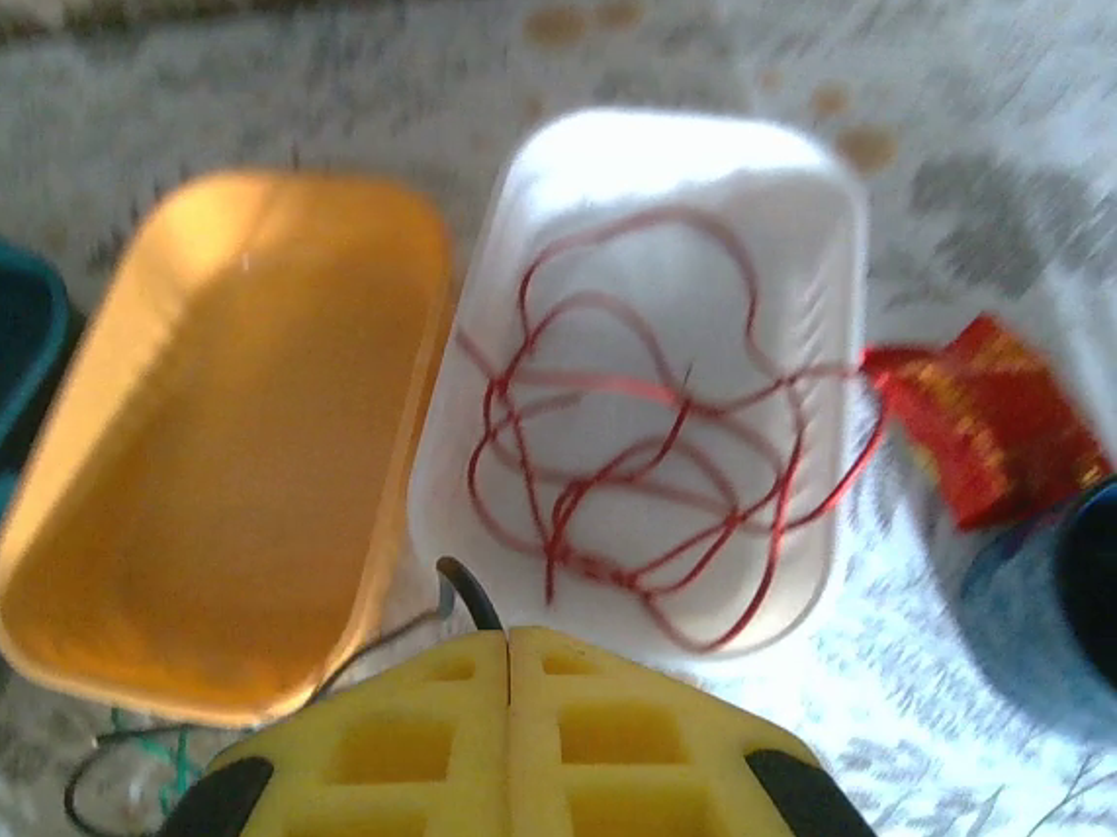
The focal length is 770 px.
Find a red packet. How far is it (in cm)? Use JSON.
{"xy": [977, 423], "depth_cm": 31.4}
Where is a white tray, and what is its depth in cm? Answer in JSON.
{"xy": [824, 204], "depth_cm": 34.7}
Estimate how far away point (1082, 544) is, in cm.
28.1
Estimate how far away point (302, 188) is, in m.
0.380
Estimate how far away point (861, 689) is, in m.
0.308
